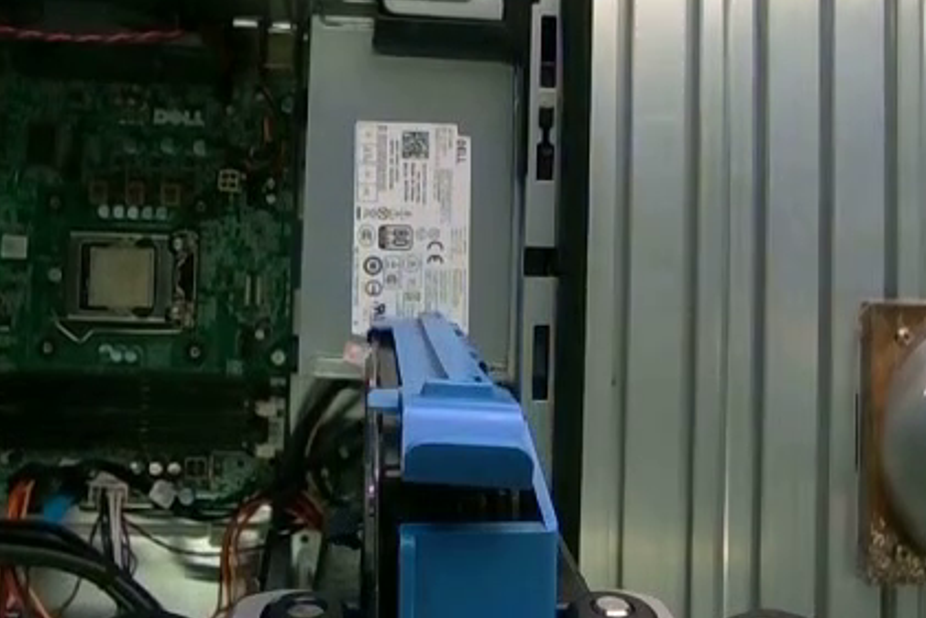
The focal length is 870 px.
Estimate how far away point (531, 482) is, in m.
0.110
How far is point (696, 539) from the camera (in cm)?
48.3
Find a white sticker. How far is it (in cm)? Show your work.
Position in the image: (412, 166)
Edge pixels: (355, 228), (469, 230)
Size in pixels = √((469 - 355)² + (230 - 228)²) = 114 px
True size ≈ 4.2 cm
Distance = focal length · true size / size in pixels = 870 · 4.2 / 114 = 32.1 cm
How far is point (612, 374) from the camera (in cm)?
48.2
